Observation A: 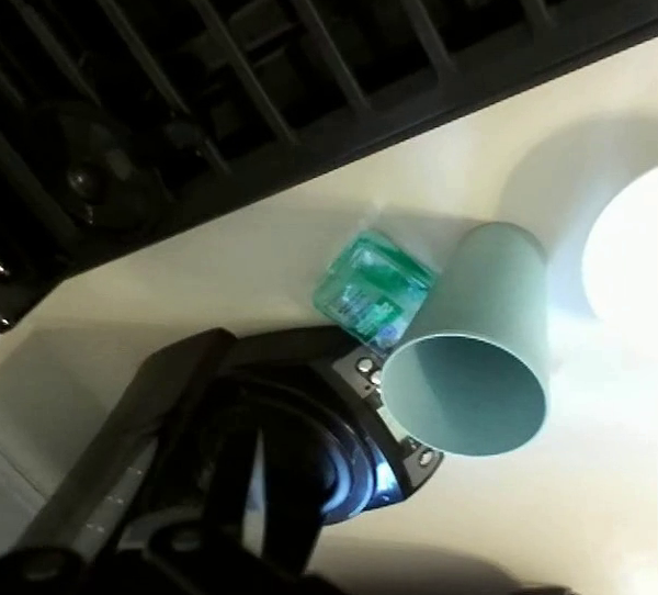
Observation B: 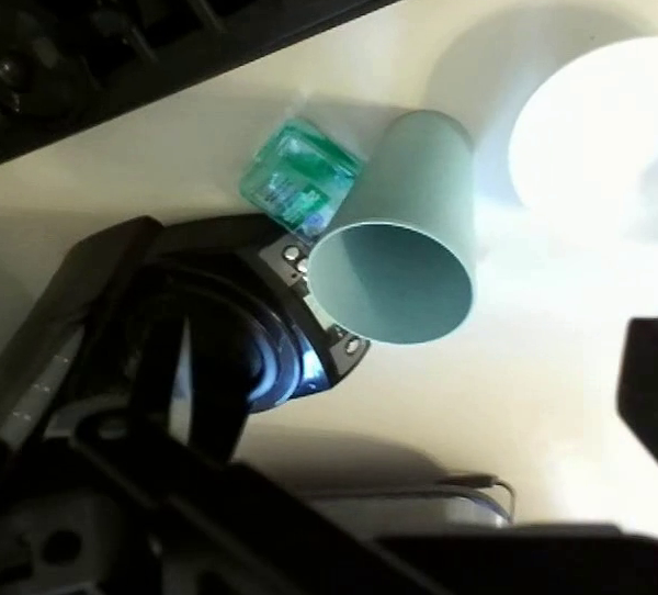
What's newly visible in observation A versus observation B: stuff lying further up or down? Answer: up
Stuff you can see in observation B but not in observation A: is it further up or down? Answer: down
